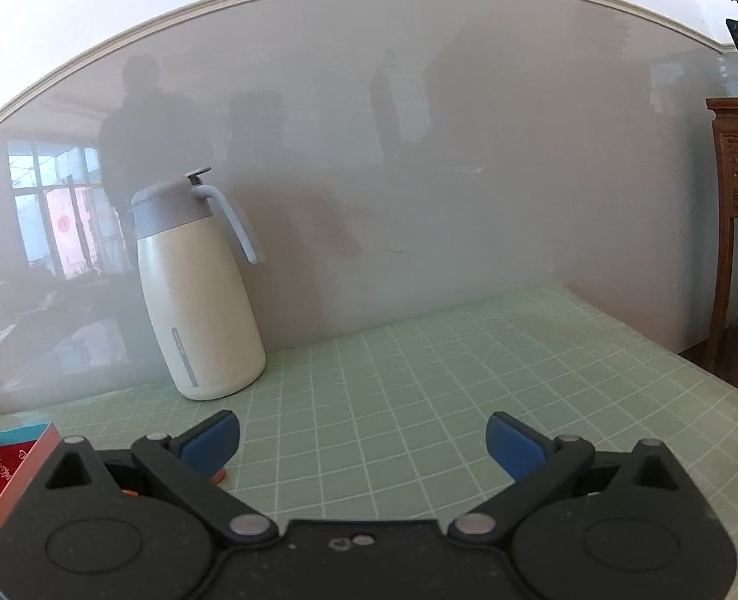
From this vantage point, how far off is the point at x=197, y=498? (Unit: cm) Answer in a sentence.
The camera's distance to the point at x=197, y=498 comes out to 6 cm.
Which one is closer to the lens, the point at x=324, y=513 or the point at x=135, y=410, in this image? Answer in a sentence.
Measured from the camera, the closer of the point at x=324, y=513 and the point at x=135, y=410 is the point at x=324, y=513.
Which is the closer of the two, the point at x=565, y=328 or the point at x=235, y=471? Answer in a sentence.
Between the point at x=565, y=328 and the point at x=235, y=471, the one that comes first in depth is the point at x=235, y=471.
